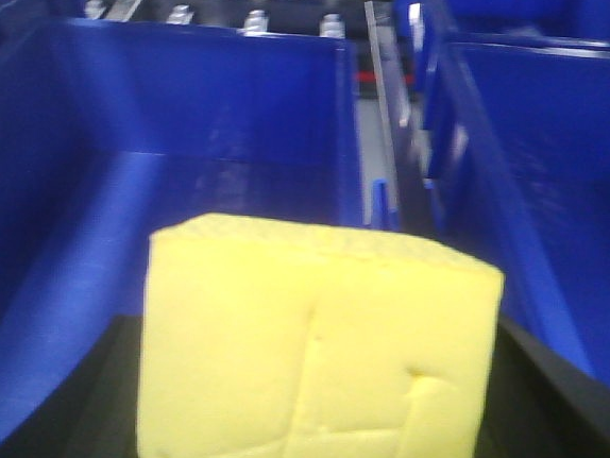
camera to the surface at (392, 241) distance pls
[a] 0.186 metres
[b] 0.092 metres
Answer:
b
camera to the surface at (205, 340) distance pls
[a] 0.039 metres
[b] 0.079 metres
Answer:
b
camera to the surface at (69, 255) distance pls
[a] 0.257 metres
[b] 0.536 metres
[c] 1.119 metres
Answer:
b
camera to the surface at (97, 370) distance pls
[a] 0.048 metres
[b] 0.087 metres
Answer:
b
